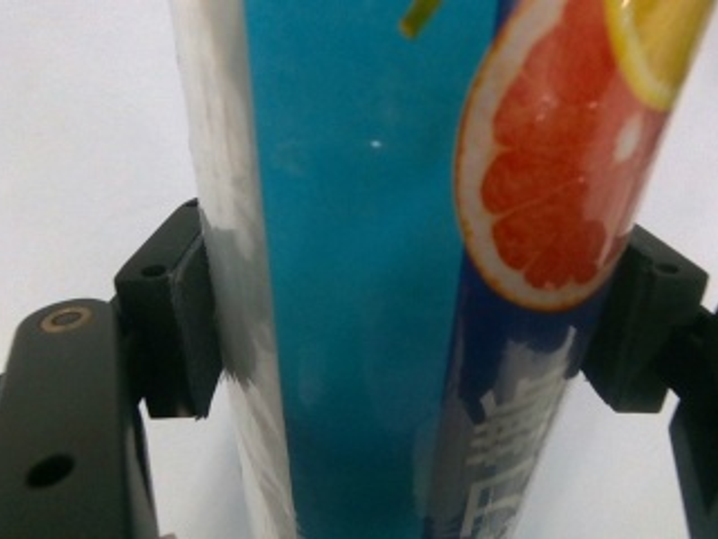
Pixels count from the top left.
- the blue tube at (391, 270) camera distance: 2.3 inches
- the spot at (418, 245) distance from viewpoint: 2.3 inches
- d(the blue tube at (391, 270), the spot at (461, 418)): 1.1 inches
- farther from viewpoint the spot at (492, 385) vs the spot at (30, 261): The spot at (30, 261)
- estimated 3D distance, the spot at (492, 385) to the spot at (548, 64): 1.7 inches
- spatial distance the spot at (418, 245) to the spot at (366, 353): 0.7 inches
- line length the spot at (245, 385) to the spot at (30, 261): 5.2 inches
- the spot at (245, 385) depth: 3.3 inches
